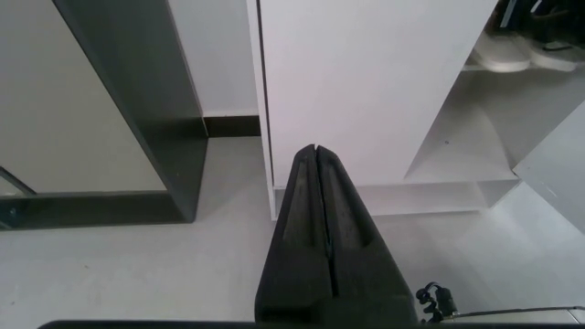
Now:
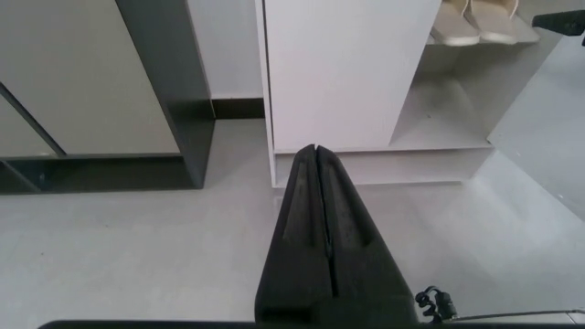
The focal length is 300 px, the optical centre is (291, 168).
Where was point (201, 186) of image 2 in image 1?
[192, 219]
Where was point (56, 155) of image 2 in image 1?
[23, 195]
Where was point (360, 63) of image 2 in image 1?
[377, 96]
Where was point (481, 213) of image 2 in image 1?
[502, 248]
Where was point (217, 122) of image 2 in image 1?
[210, 140]
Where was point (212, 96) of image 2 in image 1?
[204, 114]
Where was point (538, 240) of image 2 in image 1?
[567, 280]
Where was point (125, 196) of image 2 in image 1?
[108, 231]
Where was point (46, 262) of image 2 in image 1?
[15, 314]
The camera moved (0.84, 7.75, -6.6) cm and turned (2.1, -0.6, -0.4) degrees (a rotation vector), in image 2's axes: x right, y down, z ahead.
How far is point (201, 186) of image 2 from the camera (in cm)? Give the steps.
In image 1: (192, 219)
Lens distortion: small
With the camera's turn undone = (192, 219) rotated by (-2.1, 0.6, 0.4) degrees = (194, 230)
Parallax in y = 230 - 186 = 44 px
Pixels from centre = 230 - 168 = 62 px
Depth = (focal length * move down - pixels from centre * move ahead) / parallax = (300 * 7.75 - 62 * (-6.6)) / 44 = (2325 - (-409.2)) / 44 = 2734.2 / 44 = 62.1 cm
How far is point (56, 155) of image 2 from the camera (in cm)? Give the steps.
In image 1: (23, 195)
Lens distortion: small
With the camera's turn undone = (23, 195) rotated by (-2.1, 0.6, 0.4) degrees = (27, 204)
Parallax in y = 204 - 155 = 49 px
Pixels from centre = 204 - 168 = 36 px
Depth = (focal length * move down - pixels from centre * move ahead) / parallax = (300 * 7.75 - 36 * (-6.6)) / 49 = (2325 - (-237.6)) / 49 = 2562.6 / 49 = 52.3 cm
